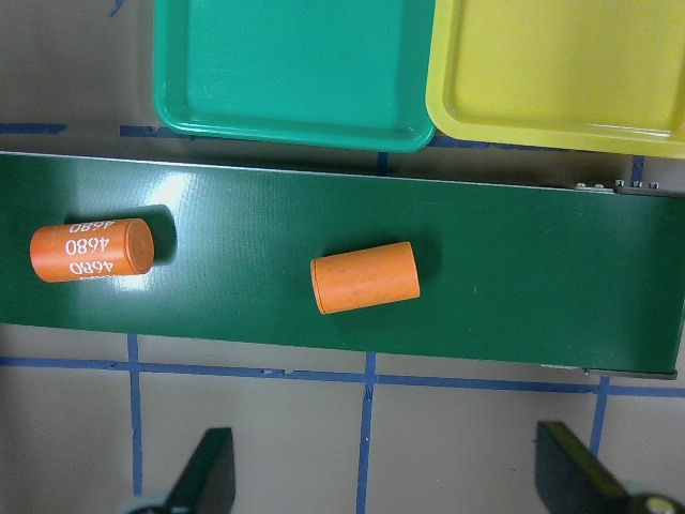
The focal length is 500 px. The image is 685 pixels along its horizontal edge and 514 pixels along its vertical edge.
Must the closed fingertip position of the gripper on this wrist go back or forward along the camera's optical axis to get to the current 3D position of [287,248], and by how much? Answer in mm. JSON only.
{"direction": "forward", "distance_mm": 258}

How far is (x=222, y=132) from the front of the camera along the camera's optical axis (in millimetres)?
442

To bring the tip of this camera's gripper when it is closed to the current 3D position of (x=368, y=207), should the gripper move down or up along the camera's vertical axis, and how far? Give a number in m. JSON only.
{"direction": "up", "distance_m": 0.099}

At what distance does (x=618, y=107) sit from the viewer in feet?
1.472

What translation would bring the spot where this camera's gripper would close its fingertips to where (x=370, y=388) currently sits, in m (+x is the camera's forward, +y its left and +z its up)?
(0.352, -0.015, -0.077)

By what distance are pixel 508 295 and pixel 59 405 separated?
473 mm

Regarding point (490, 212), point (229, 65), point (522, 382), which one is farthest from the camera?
point (522, 382)

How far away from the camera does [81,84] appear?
46.4cm

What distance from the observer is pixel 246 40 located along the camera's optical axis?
449 mm

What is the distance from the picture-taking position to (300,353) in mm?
507

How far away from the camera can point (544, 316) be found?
1.372 feet

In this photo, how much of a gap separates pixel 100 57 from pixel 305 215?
0.249 m

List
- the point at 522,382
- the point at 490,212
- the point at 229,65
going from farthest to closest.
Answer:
the point at 522,382 > the point at 229,65 > the point at 490,212

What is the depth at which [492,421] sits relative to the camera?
1.687 feet

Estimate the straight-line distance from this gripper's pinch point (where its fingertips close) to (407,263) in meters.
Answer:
0.240

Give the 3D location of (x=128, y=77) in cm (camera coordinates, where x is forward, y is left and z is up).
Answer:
(46.1, 20.0, 16.6)

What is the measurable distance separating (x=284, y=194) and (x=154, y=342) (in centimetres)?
22.5

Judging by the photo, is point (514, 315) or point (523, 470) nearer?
point (514, 315)

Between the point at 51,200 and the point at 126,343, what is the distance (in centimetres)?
16.7

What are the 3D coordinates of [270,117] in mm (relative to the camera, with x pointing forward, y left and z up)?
(461, 69, 129)

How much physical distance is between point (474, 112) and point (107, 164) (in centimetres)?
32.2

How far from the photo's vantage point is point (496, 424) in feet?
1.689

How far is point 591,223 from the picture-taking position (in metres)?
0.404

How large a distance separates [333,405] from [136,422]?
21.2 centimetres

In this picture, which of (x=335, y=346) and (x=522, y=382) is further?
(x=522, y=382)

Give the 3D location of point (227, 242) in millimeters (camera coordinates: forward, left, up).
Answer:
(419, 99, 12)

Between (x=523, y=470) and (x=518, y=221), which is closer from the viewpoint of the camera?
(x=518, y=221)
